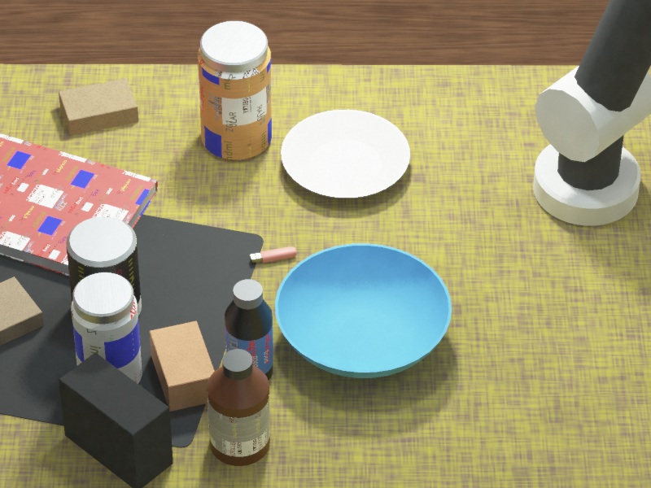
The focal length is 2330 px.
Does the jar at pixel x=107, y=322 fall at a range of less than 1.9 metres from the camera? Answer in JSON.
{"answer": false}

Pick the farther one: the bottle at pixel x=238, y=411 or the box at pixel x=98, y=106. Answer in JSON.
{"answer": "box"}

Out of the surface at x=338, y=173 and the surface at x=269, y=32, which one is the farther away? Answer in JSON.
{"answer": "surface at x=269, y=32"}

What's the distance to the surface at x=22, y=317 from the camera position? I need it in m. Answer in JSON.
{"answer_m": 2.49}

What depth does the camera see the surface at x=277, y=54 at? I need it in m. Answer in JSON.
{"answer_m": 3.97}

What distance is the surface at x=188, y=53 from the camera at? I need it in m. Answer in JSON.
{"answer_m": 3.97}

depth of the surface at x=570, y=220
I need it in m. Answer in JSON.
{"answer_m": 2.62}

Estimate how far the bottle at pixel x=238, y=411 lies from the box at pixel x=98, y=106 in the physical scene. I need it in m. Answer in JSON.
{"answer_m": 0.55}

